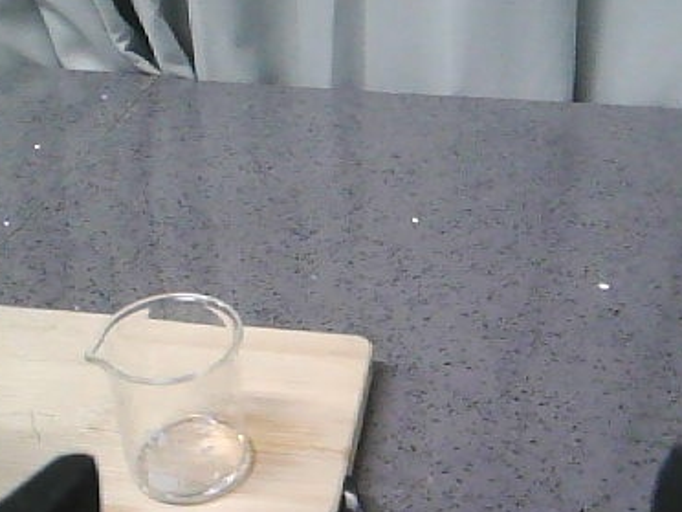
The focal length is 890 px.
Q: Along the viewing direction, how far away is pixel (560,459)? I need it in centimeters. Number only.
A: 36.1
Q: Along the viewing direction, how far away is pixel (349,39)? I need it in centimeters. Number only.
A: 69.7
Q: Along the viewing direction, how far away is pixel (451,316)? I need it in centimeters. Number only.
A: 44.6
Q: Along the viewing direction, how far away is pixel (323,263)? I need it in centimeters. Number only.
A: 48.9
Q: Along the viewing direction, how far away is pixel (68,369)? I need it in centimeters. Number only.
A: 39.1
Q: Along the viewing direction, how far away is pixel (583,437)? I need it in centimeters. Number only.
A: 37.0
